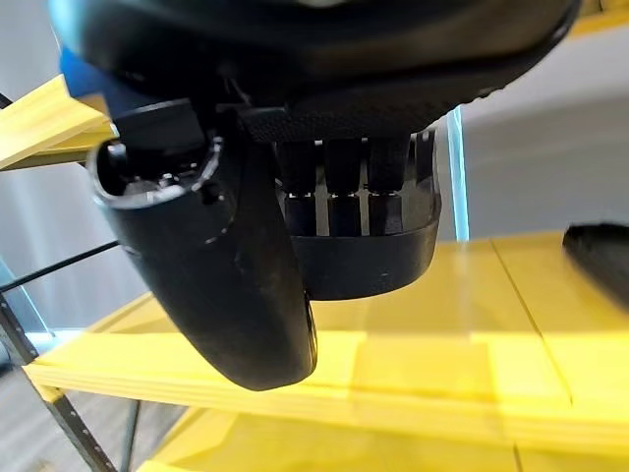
camera to pixel (289, 43) longer than camera to pixel (19, 355)? Write 1 for yes and 0 for no.
0

So how much further back is pixel (253, 275) than pixel (536, 29), then?
2.7cm

What's the camera's distance to pixel (264, 327)?
7.8cm

